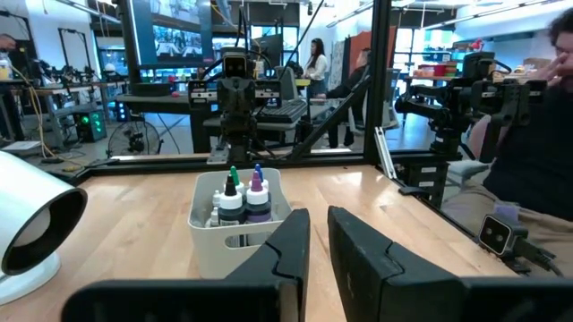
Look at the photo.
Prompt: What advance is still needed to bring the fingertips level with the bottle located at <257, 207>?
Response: 241 mm.

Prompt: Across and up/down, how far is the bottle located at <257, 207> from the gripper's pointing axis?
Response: 52 mm left / 127 mm down.

